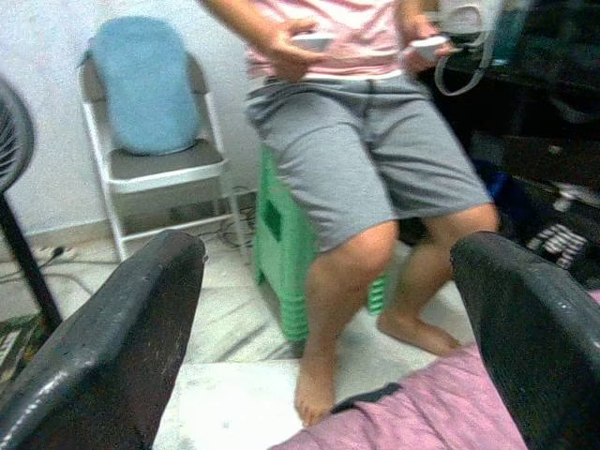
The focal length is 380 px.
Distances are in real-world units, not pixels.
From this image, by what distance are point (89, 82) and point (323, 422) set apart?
1.248 meters

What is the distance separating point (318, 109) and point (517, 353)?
0.711m

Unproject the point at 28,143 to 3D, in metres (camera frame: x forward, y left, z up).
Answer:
(0.644, 0.460, 0.133)

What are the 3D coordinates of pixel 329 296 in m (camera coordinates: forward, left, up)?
(0.717, -0.055, -0.139)

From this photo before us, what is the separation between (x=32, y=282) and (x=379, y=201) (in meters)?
0.774

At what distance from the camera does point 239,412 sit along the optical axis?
36.19 inches

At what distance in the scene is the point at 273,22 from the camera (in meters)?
0.687

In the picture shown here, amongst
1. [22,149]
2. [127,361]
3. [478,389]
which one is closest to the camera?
[127,361]

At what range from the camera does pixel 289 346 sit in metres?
1.098

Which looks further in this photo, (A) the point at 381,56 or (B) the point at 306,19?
(A) the point at 381,56

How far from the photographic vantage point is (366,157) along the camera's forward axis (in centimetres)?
70.9

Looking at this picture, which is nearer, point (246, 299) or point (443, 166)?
point (443, 166)

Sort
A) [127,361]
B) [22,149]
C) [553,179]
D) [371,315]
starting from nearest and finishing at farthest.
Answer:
[127,361] < [22,149] < [553,179] < [371,315]

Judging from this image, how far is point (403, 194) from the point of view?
80.7cm

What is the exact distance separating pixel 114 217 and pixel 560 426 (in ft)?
4.434

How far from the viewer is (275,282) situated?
1103 millimetres

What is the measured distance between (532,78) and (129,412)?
3.756 ft

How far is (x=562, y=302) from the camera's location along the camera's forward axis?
65 millimetres

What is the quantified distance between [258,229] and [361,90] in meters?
0.559

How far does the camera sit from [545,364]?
68mm

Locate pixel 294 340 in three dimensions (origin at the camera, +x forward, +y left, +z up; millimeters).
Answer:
(1089, 16, -337)

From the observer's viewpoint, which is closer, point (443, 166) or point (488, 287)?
point (488, 287)

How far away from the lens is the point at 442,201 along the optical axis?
759 mm
